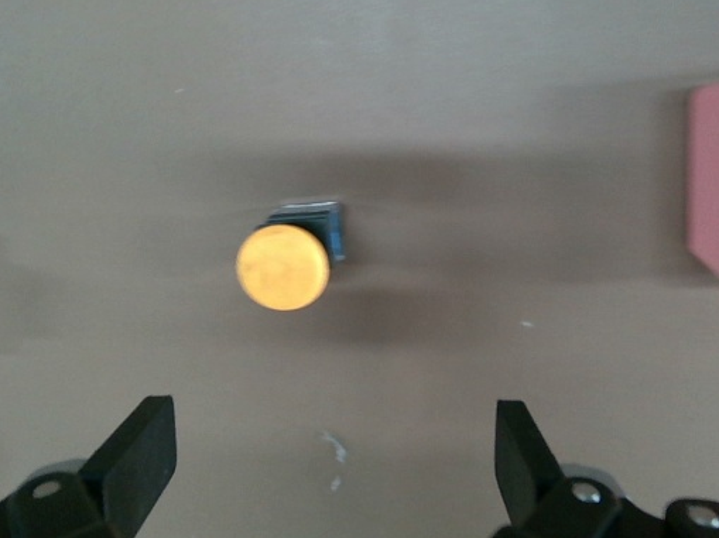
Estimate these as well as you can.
- Before I do anything, I need to know how wide the yellow button is. (in millimetres)
- From the image, the width of the yellow button is estimated at 41 mm.
- Depth reading at the yellow button? (in millimetres)
- The yellow button has a depth from the camera of 239 mm.
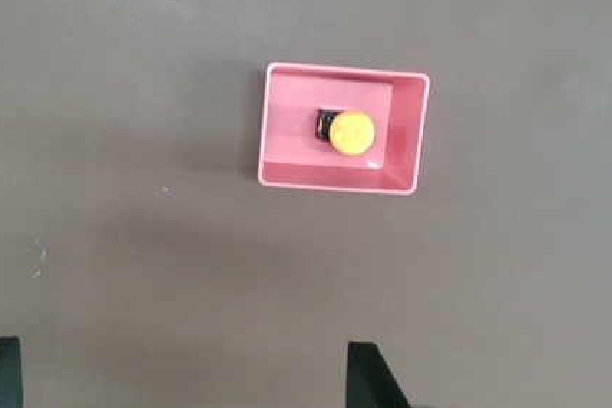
- Depth reading at the pink box? (in millimetres)
- The pink box has a depth from the camera of 564 mm.
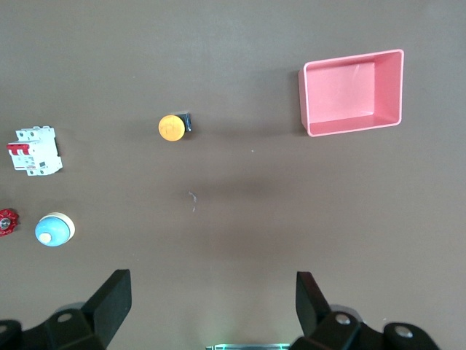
- Depth reading at the yellow button? (in millimetres)
- The yellow button has a depth from the camera of 420 mm.
